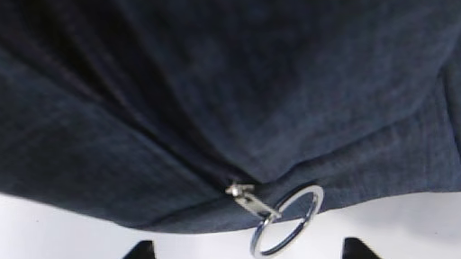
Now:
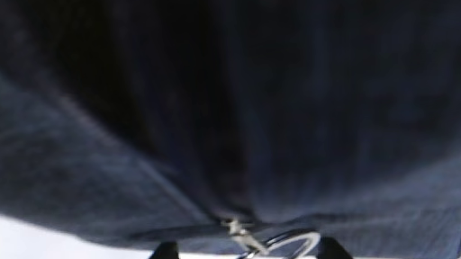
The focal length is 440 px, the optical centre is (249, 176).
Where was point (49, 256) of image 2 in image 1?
[104, 253]
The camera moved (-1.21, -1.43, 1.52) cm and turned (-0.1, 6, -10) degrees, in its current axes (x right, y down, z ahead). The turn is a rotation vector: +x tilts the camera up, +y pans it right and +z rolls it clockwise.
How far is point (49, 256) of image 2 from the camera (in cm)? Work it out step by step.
Same point in image 1: (104, 253)
Lens distortion: small
Corrected for the turn = (104, 253) rotated by (0.1, -6, 10) degrees = (39, 224)
Shift in y = 224 - 256 = -32 px
Pixels from centre = 224 - 176 = 48 px
Depth = (focal length * move down - pixels from centre * move ahead) / shift = (440 * (-1.43) - 48 * 1.52) / (-32) = (-629.2 - 72.96) / (-32) = -702.16 / (-32) = 21.9 cm
